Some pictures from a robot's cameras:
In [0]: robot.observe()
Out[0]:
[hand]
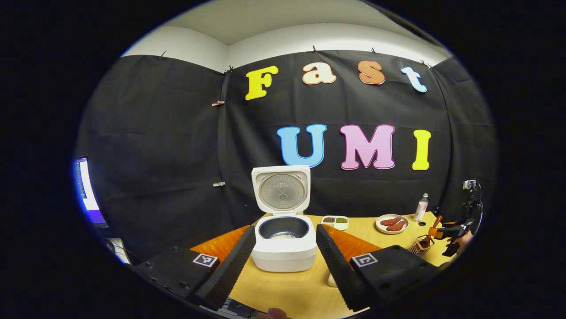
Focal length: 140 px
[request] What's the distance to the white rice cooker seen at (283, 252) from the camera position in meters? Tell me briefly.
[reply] Approximately 0.333 meters.
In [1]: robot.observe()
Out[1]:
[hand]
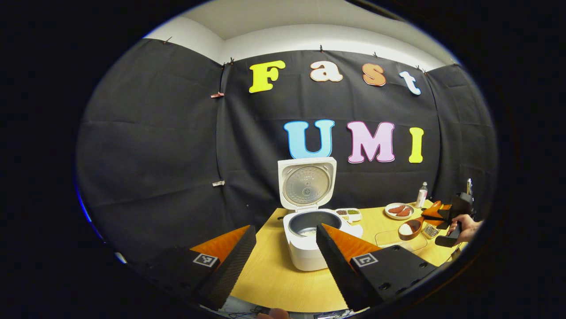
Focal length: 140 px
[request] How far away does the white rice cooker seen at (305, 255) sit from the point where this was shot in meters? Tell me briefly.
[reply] 0.315 meters or so.
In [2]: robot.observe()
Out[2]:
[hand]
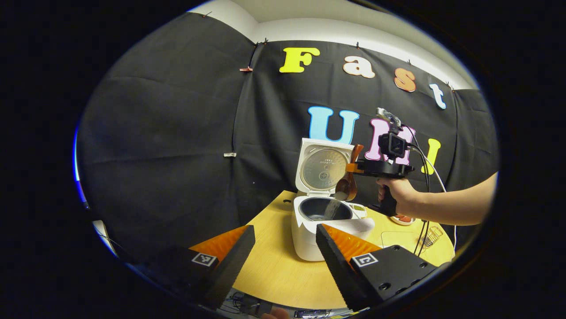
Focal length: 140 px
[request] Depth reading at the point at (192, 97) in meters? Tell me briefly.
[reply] 0.570 meters, roughly.
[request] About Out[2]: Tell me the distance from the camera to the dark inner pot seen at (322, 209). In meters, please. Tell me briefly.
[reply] Somewhere near 0.568 meters.
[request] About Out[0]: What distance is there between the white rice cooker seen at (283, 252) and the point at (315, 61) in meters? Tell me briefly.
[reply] They're about 1.249 meters apart.
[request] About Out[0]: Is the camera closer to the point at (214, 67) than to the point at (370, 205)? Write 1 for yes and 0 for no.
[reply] 0
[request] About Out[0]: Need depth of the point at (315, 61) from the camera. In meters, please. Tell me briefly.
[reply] About 0.776 meters.
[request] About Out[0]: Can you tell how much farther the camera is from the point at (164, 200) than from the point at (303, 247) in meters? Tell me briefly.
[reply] The point at (164, 200) sits 0.281 meters further back.
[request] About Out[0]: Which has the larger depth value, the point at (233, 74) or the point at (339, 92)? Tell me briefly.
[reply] The point at (233, 74), I'd say.
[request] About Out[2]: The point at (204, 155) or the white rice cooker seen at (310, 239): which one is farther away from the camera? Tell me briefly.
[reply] The point at (204, 155) lies farther out.
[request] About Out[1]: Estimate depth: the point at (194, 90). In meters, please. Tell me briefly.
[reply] The camera is 0.715 meters from the point at (194, 90).
